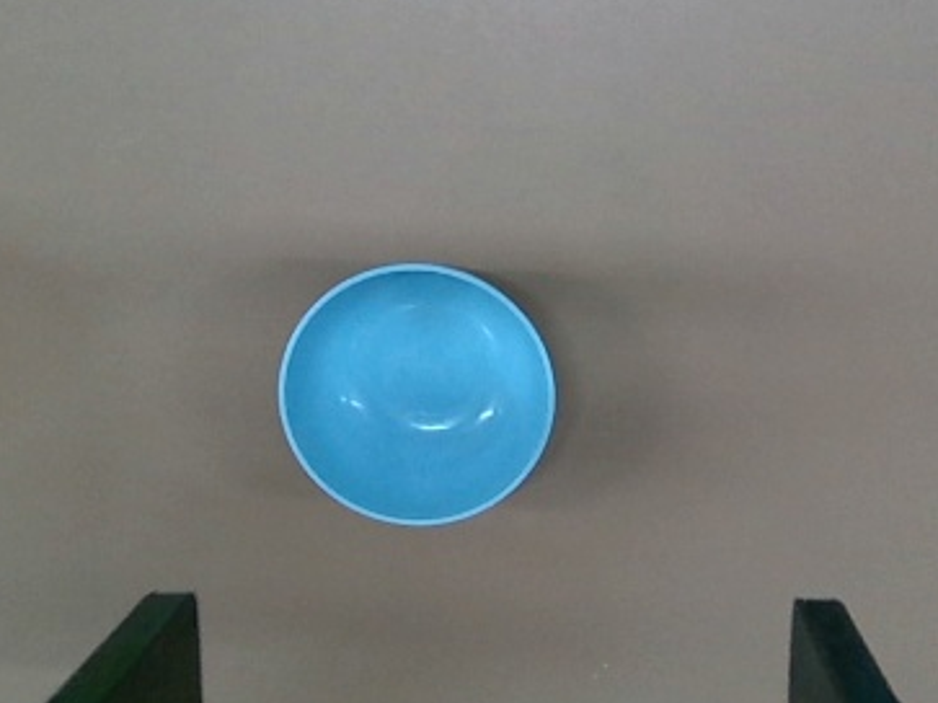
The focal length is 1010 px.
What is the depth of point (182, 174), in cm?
51.9
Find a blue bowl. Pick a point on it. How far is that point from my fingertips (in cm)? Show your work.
Where the fingertips would meet: at (500, 620), depth ≈ 16.4 cm
Blue bowl: at (414, 391), depth ≈ 53.3 cm
Forward = object depth − fingertip depth = 53.3 − 16.4 = 36.9 cm
Right of the fingertips ≈ -6.9 cm
Down from the fingertips ≈ 1.8 cm
Total distance = √(forward² + right² + down²) = √(36.9² + (-6.9)² + 1.8²) = 37.6 cm
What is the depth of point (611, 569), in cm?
56.7
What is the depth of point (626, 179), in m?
0.526
